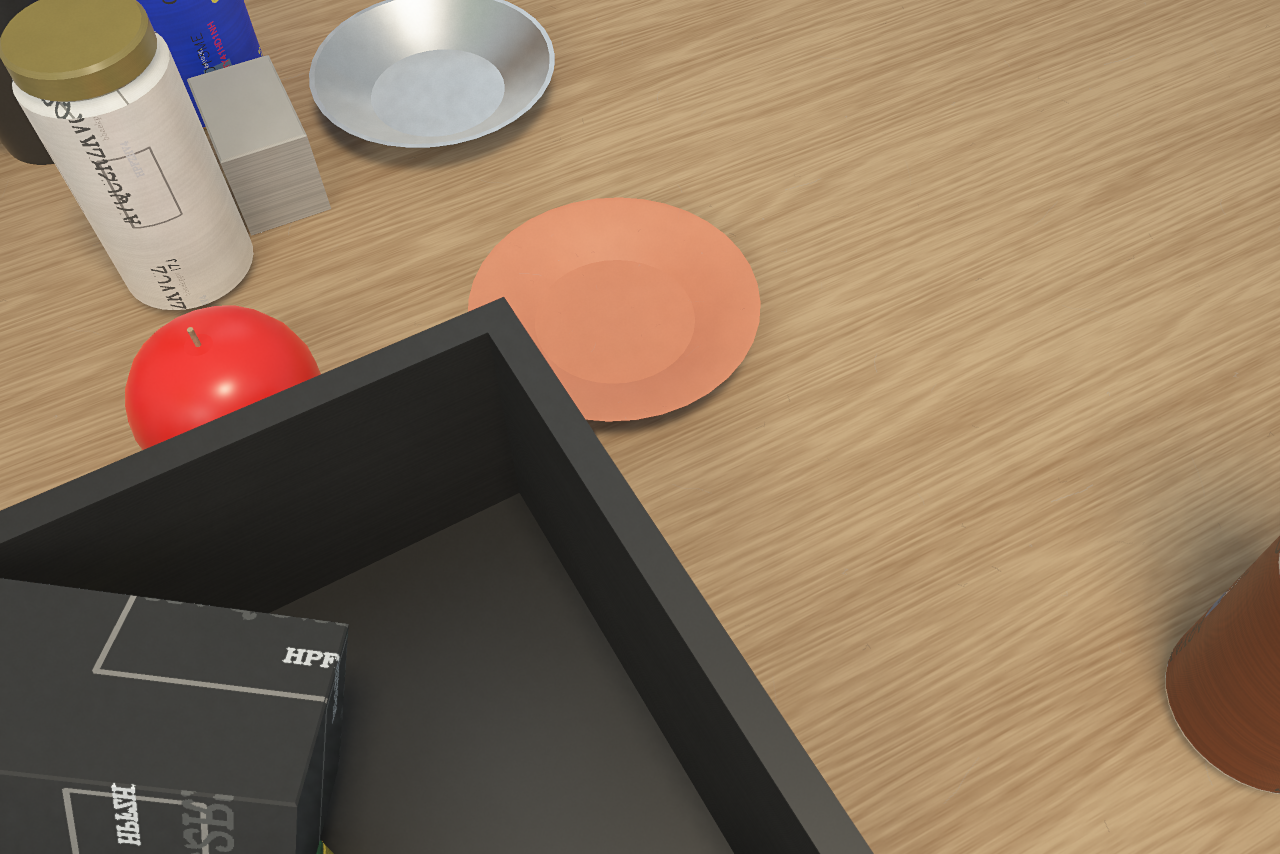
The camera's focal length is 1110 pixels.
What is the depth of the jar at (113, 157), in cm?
49.4
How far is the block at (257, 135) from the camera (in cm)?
59.8
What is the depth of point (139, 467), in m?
0.384
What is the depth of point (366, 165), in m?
0.642
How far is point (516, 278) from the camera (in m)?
0.576
